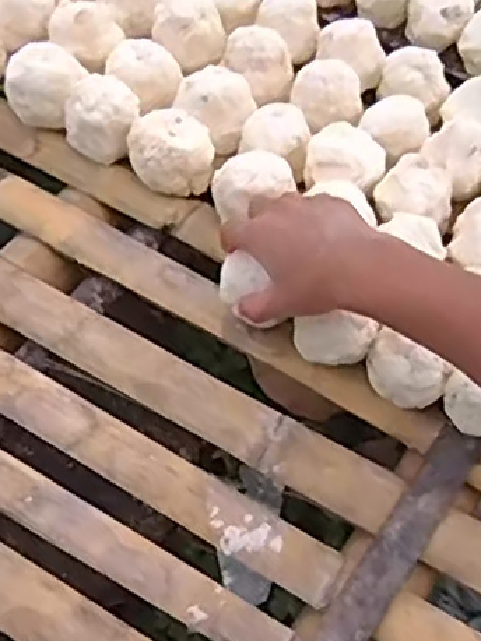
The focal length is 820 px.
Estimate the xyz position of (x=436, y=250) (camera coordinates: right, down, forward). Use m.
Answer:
(0.163, -0.058, 0.672)

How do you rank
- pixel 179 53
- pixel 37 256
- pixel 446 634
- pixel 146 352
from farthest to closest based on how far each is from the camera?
pixel 179 53, pixel 37 256, pixel 146 352, pixel 446 634

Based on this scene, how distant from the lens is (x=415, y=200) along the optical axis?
694 mm

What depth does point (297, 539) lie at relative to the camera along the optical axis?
599mm

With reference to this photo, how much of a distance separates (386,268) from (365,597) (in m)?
0.234

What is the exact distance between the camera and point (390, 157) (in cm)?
75.3

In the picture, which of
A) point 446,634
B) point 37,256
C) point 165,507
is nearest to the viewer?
point 446,634

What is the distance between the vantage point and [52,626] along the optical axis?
1.852 feet

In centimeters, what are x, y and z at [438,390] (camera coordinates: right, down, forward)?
(15.3, 5.4, 62.1)

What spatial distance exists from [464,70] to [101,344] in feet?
1.529

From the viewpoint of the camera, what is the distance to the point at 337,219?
577 mm

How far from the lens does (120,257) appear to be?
28.74 inches

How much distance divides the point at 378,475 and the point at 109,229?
327 millimetres

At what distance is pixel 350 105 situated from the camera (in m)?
0.781

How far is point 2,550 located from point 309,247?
0.312 m

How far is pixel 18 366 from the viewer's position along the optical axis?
26.95 inches

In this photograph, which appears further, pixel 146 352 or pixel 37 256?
pixel 37 256

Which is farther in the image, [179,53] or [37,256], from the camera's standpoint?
[179,53]

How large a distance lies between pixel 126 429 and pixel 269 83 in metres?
0.372

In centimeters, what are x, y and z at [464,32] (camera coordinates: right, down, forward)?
(22.5, -28.8, 82.3)

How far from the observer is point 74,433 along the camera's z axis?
64.8 cm

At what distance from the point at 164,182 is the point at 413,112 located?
0.776ft

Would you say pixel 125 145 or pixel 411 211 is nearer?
pixel 411 211
